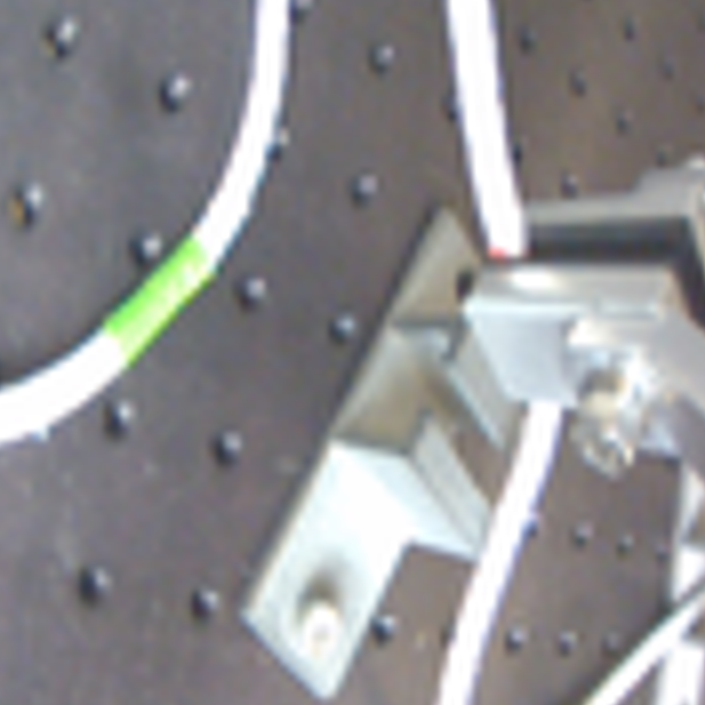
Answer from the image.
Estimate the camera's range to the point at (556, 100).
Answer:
0.235 metres
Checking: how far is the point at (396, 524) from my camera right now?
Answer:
0.194 metres
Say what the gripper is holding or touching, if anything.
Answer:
Unclear; possibly a white cable
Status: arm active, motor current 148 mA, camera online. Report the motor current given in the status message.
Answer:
The motor current is 148 mA.
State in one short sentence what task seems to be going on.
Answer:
It looks like a white cable is being routed around or through metal brackets on a board.
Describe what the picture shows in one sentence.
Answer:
A blurry close-up shows white cable, part of it marked with a green band, running over a dark board dotted with holes or studs, beside silvery metal brackets.
